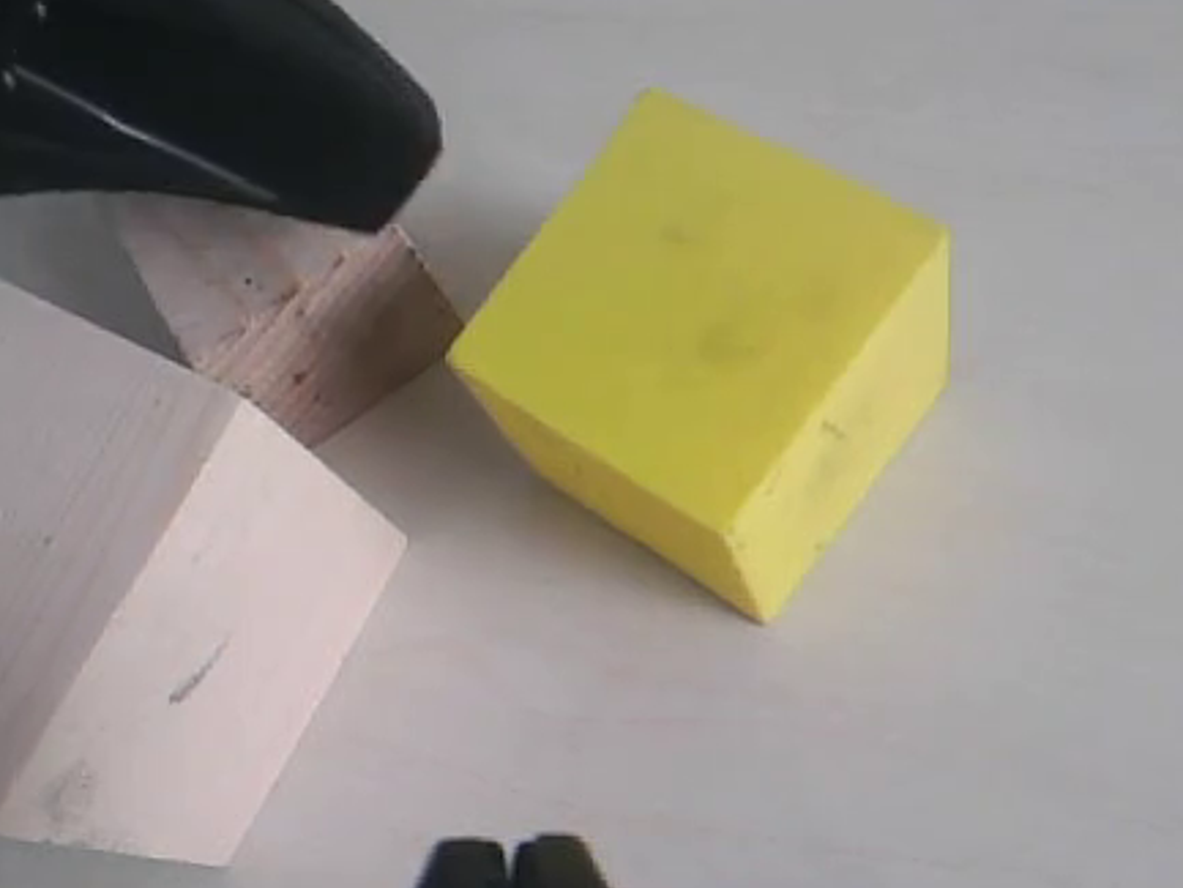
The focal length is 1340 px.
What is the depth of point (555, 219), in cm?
23.3
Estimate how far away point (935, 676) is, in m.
0.251
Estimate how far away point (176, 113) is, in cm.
22.3
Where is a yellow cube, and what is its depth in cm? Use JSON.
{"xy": [706, 351], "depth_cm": 21.7}
